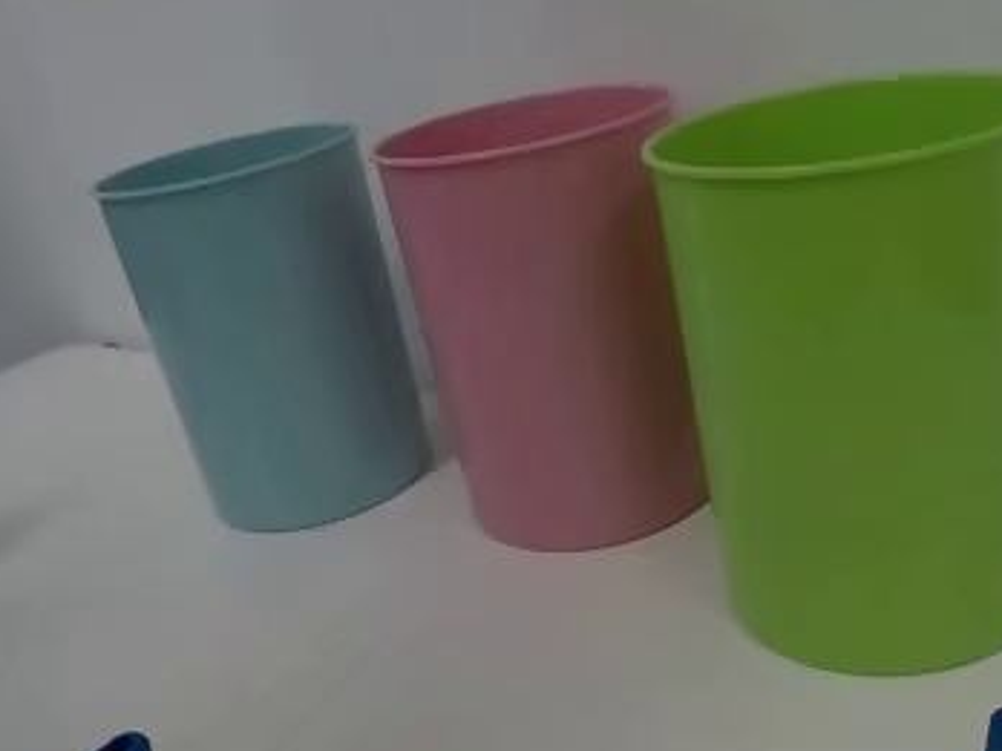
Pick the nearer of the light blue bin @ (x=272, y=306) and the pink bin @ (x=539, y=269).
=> The pink bin, it seems.
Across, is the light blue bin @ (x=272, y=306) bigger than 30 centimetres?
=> No
